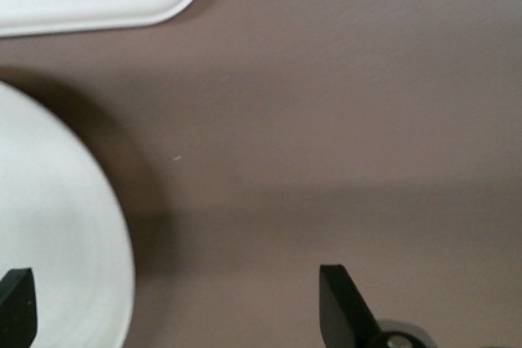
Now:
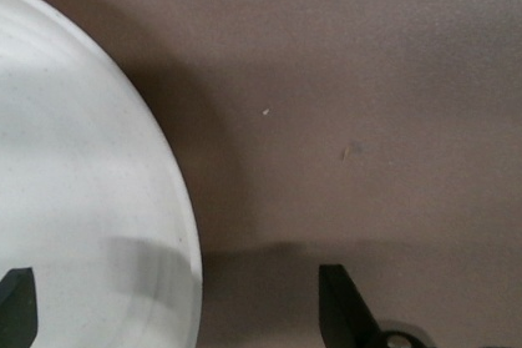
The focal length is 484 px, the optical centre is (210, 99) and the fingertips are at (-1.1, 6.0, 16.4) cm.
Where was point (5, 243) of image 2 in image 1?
[8, 249]
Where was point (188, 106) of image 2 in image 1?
[126, 155]
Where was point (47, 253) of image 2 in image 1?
[37, 255]
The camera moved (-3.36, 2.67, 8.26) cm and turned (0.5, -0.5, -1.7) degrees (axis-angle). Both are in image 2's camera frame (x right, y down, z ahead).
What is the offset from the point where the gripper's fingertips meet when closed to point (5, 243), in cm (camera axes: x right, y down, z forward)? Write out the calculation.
In image 1: (8, 249)
Lens distortion: small
Corrected for the turn = (8, 249) rotated by (-0.5, 0.5, 1.7) degrees = (8, 247)
Parallax in y = 247 - 243 = 4 px, too small to triangulate
Depth by eye: about 18.1 cm
Right of the camera = (x - centre x) * depth / focal length = (5 - 210) * 18.1 / 484 = -7.7 cm
Down from the camera = (y - centre y) * depth / focal length = (243 - 99) * 18.1 / 484 = 5.4 cm
Offset = (right, down, depth) - fingertips = (-7.7, 5.4, 18.1) - (-1.1, 6.0, 16.4) = (-6.6, -0.6, 1.7) cm
Between the fingers? no
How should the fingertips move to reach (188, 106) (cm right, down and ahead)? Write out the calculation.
In image 1: (126, 155)
Lens distortion: small
Corrected for the turn = (126, 155) rotated by (-0.5, 0.5, 1.7) degrees = (129, 157)
Parallax in x = 129 - 188 = -59 px
Pixels from centre = 129 - 210 = -81 px
Depth = (focal length * move right - pixels from centre * move ahead) / parallax = (484 * (-3.36) - (-81) * 8.26) / (-59) = (-1626.24 - (-669.06)) / (-59) = -957.18 / (-59) = 16.2 cm
Right of the camera = (x - centre x) * depth / focal length = (188 - 210) * 16.2 / 484 = -0.7 cm
Down from the camera = (y - centre y) * depth / focal length = (106 - 99) * 16.2 / 484 = 0.2 cm
Offset = (right, down, depth) - fingertips = (-0.7, 0.2, 16.2) - (-1.1, 6.0, 16.4) = (0.4, -5.8, -0.2) cm
Between the fingers? no
